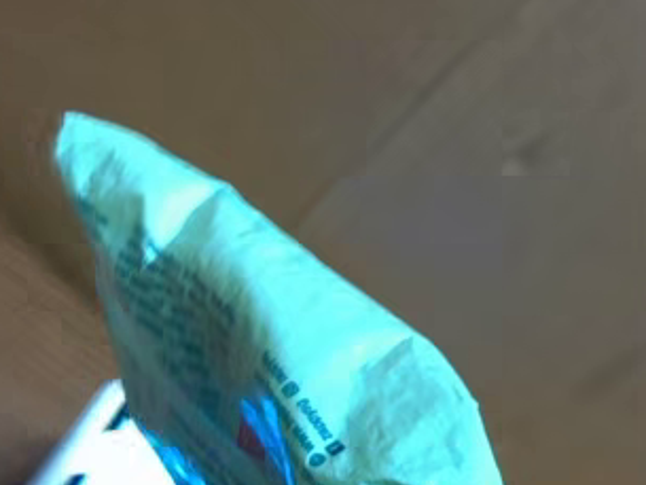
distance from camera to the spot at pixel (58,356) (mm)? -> 345
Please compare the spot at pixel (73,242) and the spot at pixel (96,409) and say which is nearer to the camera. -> spot at pixel (96,409)
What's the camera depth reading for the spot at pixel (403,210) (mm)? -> 298
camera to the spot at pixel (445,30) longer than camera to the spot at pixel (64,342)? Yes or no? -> no
